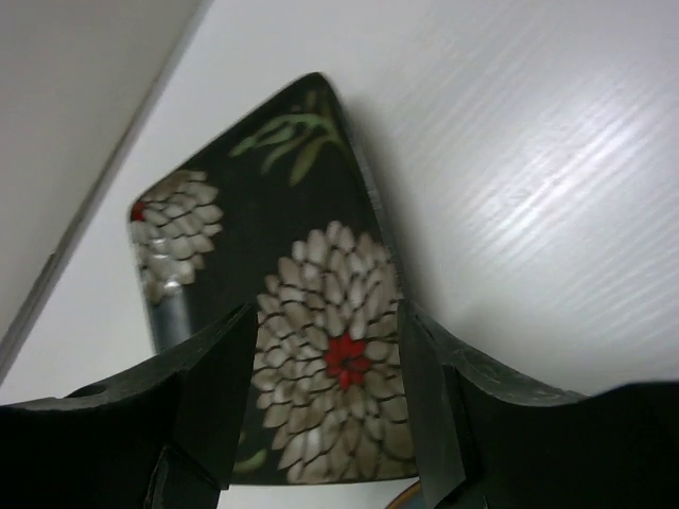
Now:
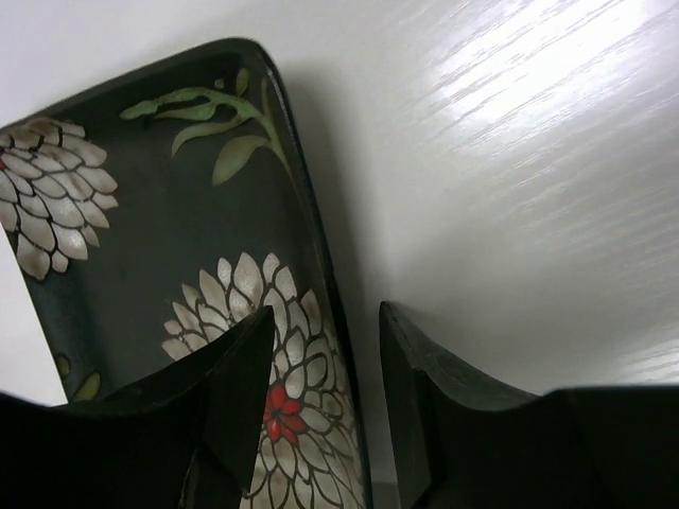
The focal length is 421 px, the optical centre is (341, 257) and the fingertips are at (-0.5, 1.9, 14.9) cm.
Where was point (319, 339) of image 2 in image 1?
[377, 274]
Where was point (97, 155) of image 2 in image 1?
[210, 194]
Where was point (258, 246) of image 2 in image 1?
[323, 220]
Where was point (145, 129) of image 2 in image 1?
[245, 160]
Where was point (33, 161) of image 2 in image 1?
[164, 211]
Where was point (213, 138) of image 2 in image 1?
[292, 151]
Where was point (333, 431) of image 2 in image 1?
[392, 349]
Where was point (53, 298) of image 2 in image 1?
[164, 317]
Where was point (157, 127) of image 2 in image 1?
[253, 156]
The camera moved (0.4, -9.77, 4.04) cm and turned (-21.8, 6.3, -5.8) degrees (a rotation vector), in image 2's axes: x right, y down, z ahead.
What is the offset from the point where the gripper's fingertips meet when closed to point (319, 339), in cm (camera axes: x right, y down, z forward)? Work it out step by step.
Match in image 1: (377, 274)
Lens distortion: small
Corrected for the turn = (377, 274) rotated by (21.8, -6.3, 5.8) degrees = (337, 110)
Parallax in y = 110 - 339 = -229 px
Pixels from centre = 110 - 257 = -147 px
Depth = (focal length * move down - pixels from centre * move ahead) / parallax = (421 * (-9.77) - (-147) * 4.04) / (-229) = (-4113.17 - (-593.88)) / (-229) = -3519.29 / (-229) = 15.4 cm
Right of the camera = (x - centre x) * depth / focal length = (319 - 341) * 15.4 / 421 = -0.8 cm
Down from the camera = (y - centre y) * depth / focal length = (339 - 257) * 15.4 / 421 = 3.0 cm
From the fingertips = (right, down, depth) - fingertips = (-0.8, 3.0, 15.4) - (-0.5, 1.9, 14.9) = (-0.3, 1.1, 0.5) cm
Between the fingers? maybe
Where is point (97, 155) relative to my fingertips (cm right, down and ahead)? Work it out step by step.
Match in image 1: (210, 194)
Lens distortion: small
Corrected for the turn = (210, 194) rotated by (21.8, -6.3, 5.8) degrees = (149, -16)
Parallax in y = -16 - 155 = -171 px
Pixels from centre = -16 - 257 = -273 px
Depth = (focal length * move down - pixels from centre * move ahead) / parallax = (421 * (-9.77) - (-273) * 4.04) / (-171) = (-4113.17 - (-1102.92)) / (-171) = -3010.25 / (-171) = 17.6 cm
Right of the camera ≈ -10.4 cm
Down from the camera ≈ -4.3 cm
From the fingertips = (right, down, depth) - fingertips = (-10.4, -4.3, 17.6) - (-0.5, 1.9, 14.9) = (-9.9, -6.2, 2.7) cm
Between the fingers? no
